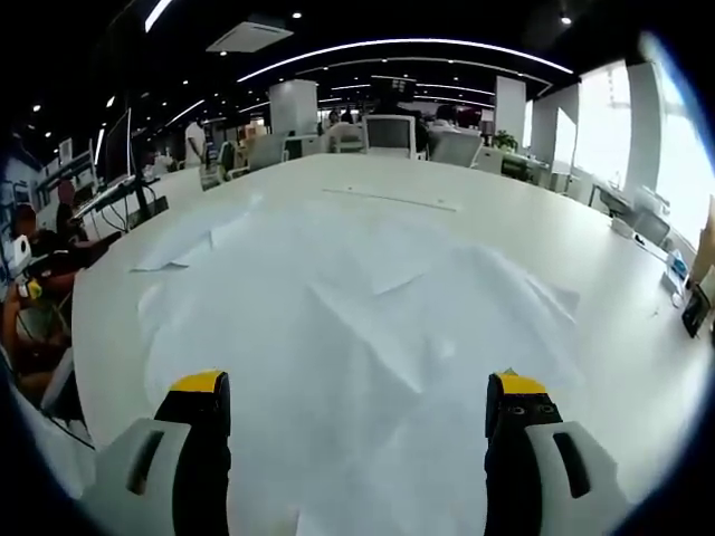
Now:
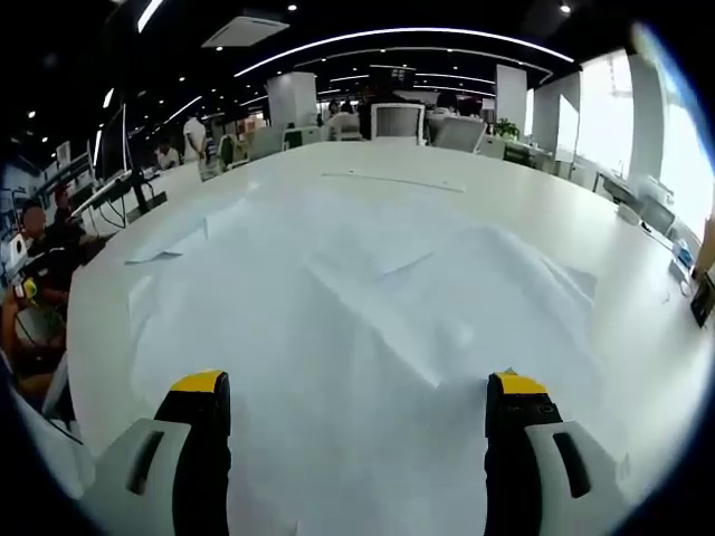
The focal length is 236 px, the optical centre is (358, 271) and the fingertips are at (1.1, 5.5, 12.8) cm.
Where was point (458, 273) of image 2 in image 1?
[446, 292]
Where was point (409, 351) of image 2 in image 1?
[399, 364]
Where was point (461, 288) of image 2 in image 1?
[449, 307]
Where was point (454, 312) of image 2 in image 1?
[441, 329]
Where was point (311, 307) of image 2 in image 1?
[310, 322]
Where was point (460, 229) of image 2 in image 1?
[452, 249]
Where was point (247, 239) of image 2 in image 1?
[249, 253]
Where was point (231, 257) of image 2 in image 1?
[237, 272]
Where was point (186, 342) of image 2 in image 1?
[194, 350]
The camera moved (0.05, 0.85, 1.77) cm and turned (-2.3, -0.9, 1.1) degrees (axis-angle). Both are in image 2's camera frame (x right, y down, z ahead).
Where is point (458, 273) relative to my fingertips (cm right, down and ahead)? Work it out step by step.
Match in image 1: (446, 292)
Lens distortion: small
Without the rotation = (446, 292) rotated by (2.3, 0.9, -1.1) degrees = (450, 281)
Shift in x = 450 - 458 = -8 px, too small to triangulate
Depth by eye: about 18.7 cm
Right of the camera: about 8.5 cm
Down from the camera: about 0.1 cm
Offset = (right, down, depth) - fingertips = (8.5, 0.1, 18.7) - (1.1, 5.5, 12.8) = (7.4, -5.4, 5.9) cm
Would closing now pinch that exact spot? no
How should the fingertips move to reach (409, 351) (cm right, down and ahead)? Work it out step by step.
Match in image 1: (399, 364)
Lens distortion: small
Without the rotation = (399, 364) rotated by (2.3, 0.9, -1.1) degrees = (404, 353)
Shift in x = 404 - 409 = -5 px, too small to triangulate
Depth by eye: about 13.2 cm
Right of the camera: about 3.0 cm
Down from the camera: about 4.7 cm
Offset = (right, down, depth) - fingertips = (3.0, 4.7, 13.2) - (1.1, 5.5, 12.8) = (1.9, -0.8, 0.4) cm
Would closing now pinch that exact spot? yes
